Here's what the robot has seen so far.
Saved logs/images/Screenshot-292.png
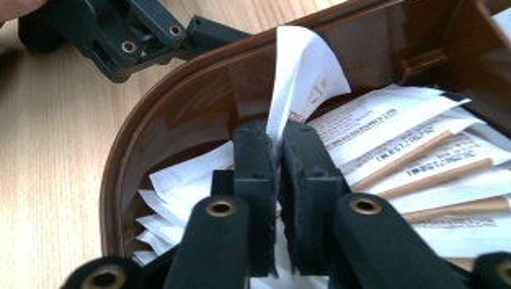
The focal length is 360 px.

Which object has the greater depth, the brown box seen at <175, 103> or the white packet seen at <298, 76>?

The brown box

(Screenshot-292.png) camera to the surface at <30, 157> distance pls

19.2 centimetres

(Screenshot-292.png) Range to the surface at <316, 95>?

11.1 centimetres

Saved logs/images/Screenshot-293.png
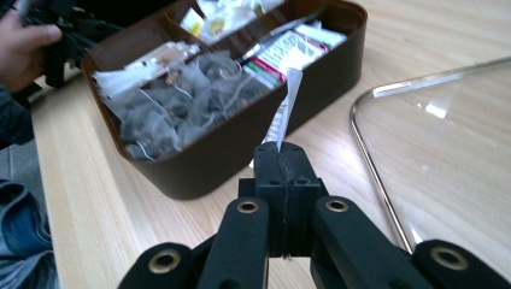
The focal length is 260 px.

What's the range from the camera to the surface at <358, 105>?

25.6 centimetres

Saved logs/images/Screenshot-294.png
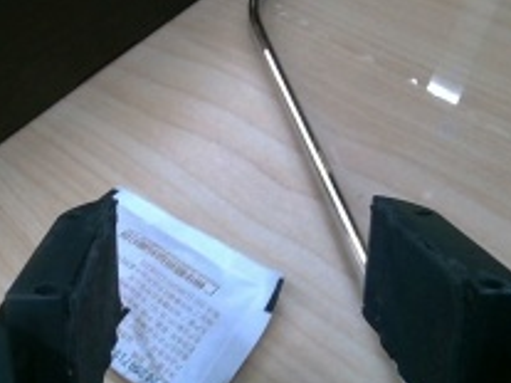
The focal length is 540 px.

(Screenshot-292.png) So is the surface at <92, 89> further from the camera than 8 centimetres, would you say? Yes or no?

Yes

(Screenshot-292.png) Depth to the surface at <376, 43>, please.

12.5 centimetres

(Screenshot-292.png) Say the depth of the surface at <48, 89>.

20.8 centimetres

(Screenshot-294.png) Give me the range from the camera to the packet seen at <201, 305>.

14.9 centimetres

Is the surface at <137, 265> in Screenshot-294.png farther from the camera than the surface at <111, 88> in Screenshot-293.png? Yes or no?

No

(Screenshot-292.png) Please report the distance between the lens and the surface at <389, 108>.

13.2 centimetres

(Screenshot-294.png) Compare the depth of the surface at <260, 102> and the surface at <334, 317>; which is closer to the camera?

The surface at <334, 317>

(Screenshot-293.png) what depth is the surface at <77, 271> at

21.7 centimetres

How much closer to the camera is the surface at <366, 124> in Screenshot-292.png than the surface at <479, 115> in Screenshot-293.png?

9.4 centimetres

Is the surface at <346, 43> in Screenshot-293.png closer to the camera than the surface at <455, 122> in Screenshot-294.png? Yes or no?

No

